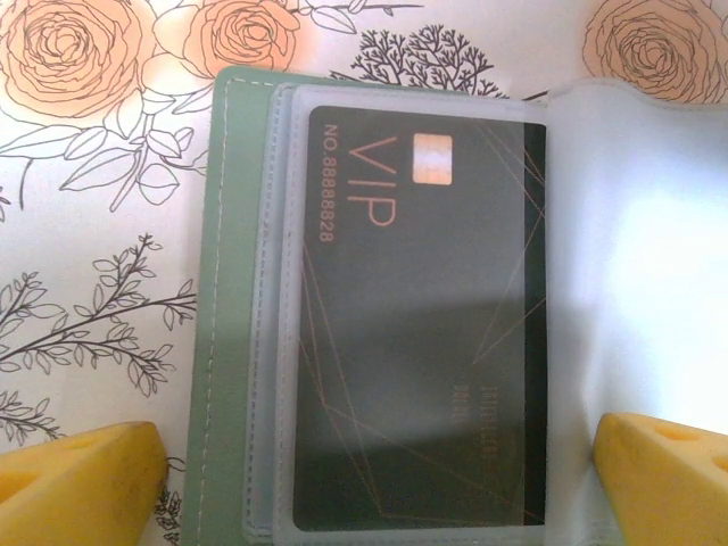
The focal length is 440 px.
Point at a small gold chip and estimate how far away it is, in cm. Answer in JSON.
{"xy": [431, 157], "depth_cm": 9.4}
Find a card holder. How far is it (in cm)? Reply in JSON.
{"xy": [233, 286], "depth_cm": 9.1}
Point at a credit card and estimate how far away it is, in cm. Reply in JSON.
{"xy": [421, 342], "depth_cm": 9.0}
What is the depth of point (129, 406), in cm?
9.5
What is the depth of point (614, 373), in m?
0.09
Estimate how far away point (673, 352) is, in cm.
9.7
